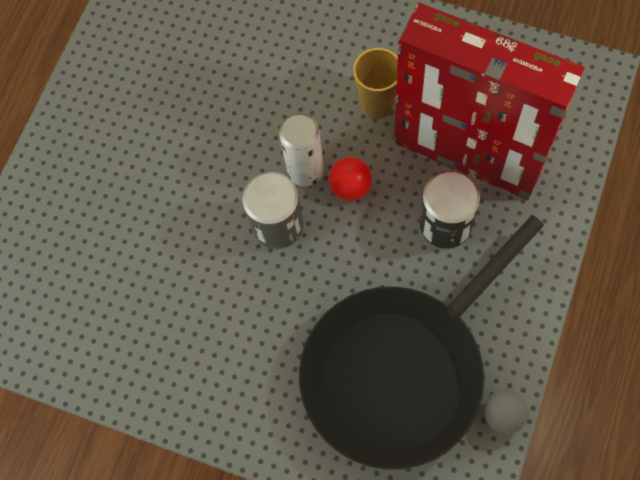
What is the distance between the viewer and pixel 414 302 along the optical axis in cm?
126.9

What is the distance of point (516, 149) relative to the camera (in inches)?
47.97

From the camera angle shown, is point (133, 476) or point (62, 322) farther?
point (133, 476)

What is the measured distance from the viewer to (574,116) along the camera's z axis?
1.379 metres

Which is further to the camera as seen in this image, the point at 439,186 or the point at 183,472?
the point at 183,472

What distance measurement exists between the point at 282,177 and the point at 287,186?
0.015m

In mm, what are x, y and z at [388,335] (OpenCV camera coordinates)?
(93, 130, 1281)

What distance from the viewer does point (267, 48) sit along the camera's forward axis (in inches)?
56.92

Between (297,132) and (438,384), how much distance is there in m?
0.384

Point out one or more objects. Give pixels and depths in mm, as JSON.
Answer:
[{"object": "ball", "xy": [506, 411], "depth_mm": 1186}]

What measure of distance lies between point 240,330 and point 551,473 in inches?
38.63

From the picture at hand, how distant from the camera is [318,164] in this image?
1.314 m

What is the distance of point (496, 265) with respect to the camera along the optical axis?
1.247 metres

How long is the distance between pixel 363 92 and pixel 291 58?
17.4cm

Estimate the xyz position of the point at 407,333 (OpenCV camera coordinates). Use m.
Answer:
(0.119, 0.127, 1.280)

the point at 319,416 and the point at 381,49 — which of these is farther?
the point at 381,49

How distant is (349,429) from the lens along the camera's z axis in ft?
4.073

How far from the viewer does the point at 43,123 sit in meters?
1.423
